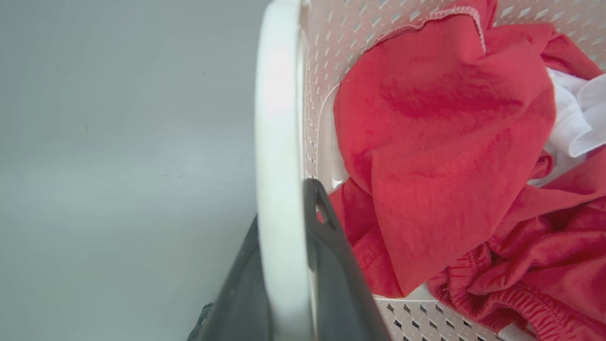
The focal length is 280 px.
> What's the camera depth reading for pixel (369, 59)?
7.1in
> What's the camera depth reading for pixel (512, 269)?
6.4in
> What's the camera depth reading for pixel (223, 196)?
13.2in
